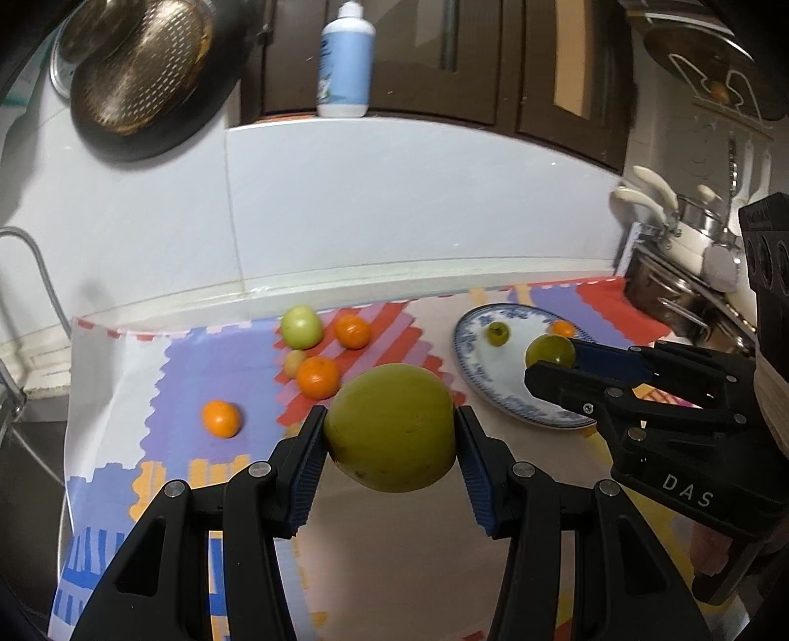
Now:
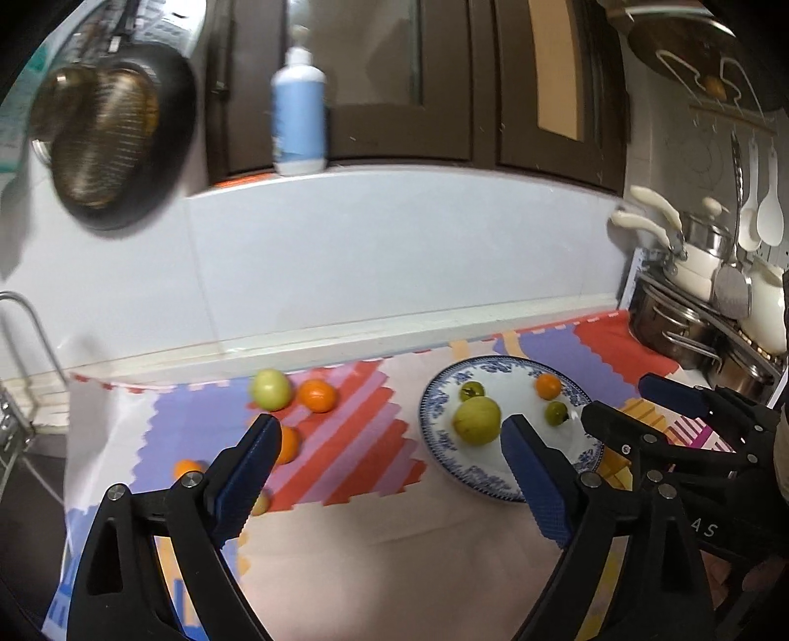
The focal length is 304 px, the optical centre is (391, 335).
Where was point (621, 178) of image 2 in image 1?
[622, 158]
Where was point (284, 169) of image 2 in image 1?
[327, 111]
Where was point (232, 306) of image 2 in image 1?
[262, 243]
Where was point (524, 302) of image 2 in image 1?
[534, 259]
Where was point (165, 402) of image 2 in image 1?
[179, 347]
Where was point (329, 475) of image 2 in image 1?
hidden
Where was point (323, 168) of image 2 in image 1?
[364, 115]
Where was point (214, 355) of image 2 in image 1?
[237, 294]
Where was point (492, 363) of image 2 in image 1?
[510, 310]
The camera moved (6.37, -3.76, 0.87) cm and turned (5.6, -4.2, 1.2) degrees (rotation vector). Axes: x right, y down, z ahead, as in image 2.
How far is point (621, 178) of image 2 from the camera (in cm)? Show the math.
Match in image 1: (622, 158)
Lens distortion: too large to triangulate
Depth: about 43.7 cm
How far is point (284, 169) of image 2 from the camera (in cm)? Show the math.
Match in image 1: (327, 111)
Lens distortion: too large to triangulate
Depth: about 28.0 cm
